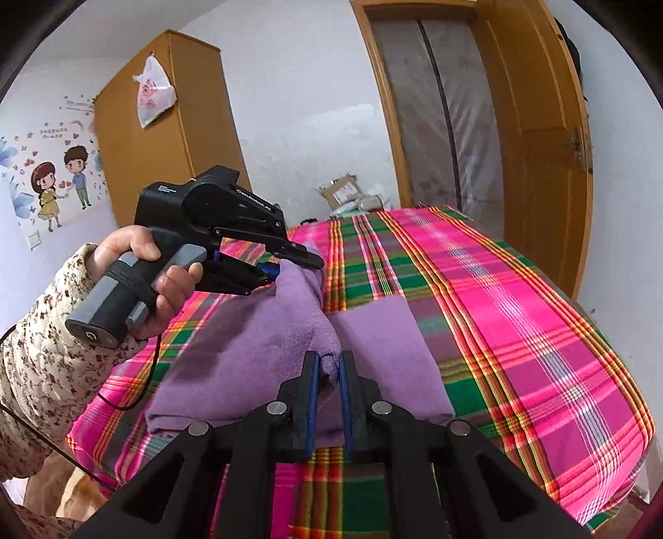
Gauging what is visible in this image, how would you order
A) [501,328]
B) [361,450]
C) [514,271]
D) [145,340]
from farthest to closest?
[514,271], [501,328], [145,340], [361,450]

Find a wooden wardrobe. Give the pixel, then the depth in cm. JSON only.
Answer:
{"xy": [165, 132], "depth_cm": 90.1}

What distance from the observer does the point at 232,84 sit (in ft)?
3.902

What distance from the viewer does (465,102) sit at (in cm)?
121.2

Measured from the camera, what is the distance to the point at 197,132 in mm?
1006

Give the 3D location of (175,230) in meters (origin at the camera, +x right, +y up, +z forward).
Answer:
(-0.121, 0.048, 0.171)

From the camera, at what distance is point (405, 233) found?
0.517m

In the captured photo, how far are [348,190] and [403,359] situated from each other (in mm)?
1307

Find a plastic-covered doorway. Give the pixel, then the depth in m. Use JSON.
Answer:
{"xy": [431, 103], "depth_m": 1.284}

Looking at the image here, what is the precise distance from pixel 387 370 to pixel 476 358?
0.088 m

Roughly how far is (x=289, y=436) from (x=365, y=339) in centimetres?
16.0

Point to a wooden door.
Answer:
[543, 137]

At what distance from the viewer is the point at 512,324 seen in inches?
8.58

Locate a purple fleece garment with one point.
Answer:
[257, 356]

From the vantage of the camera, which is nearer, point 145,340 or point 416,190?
point 145,340

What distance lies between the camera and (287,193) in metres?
1.568

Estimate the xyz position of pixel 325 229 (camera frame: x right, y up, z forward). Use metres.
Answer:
(-0.010, 0.167, 0.671)

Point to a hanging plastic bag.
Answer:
(153, 93)

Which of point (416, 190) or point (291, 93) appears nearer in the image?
point (291, 93)

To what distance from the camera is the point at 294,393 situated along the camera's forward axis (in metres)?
0.089

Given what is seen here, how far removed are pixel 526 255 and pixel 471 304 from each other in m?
1.455

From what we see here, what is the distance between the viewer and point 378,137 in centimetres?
127.9
